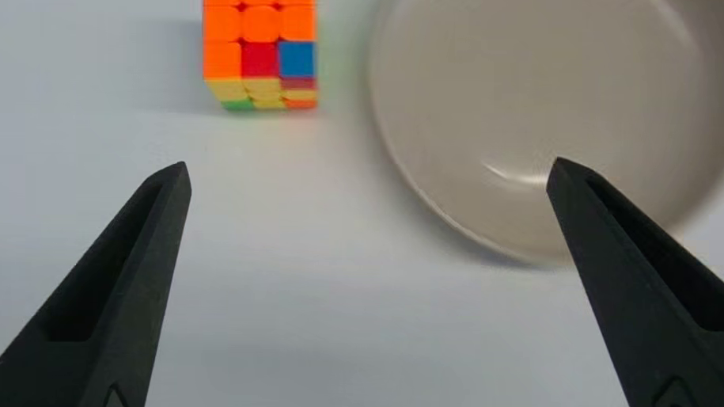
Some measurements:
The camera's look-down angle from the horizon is 83 degrees.
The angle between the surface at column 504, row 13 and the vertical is 86 degrees.
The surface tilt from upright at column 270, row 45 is 87 degrees.
